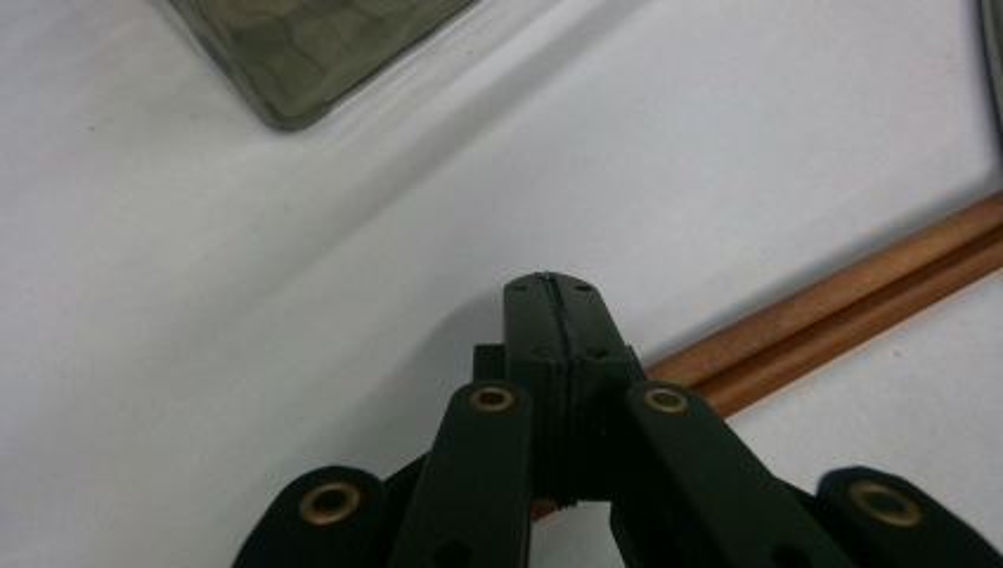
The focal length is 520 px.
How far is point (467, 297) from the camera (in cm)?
11.8
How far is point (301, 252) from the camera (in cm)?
12.2
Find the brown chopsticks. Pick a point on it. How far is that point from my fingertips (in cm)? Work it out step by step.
Where the fingertips would meet: pixel (545, 318), depth ≈ 11.4 cm
Brown chopsticks: pixel (829, 308), depth ≈ 11.5 cm
Ahead = object depth - fingertip depth = 11.5 - 11.4 = 0.1 cm
Right of the fingertips ≈ 6.4 cm
Down from the fingertips ≈ -0.2 cm
Distance = sqrt(ahead^2 + right^2 + down^2) = sqrt(0.1^2 + 6.4^2 + (-0.2)^2) = 6.4 cm
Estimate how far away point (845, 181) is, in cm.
12.4
